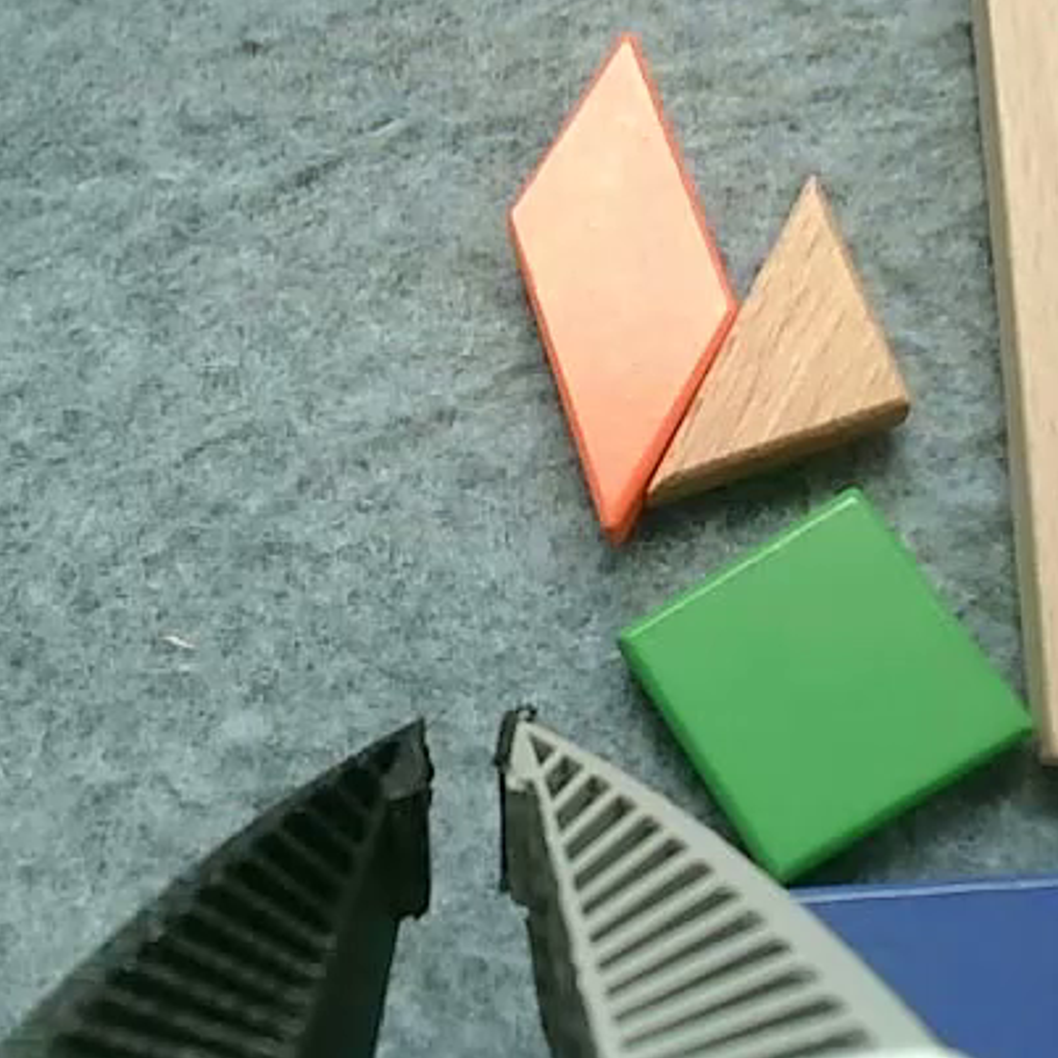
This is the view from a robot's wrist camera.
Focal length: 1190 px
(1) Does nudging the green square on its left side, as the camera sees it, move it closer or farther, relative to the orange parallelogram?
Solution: Farther.
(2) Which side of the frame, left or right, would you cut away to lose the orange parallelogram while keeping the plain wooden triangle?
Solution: Left.
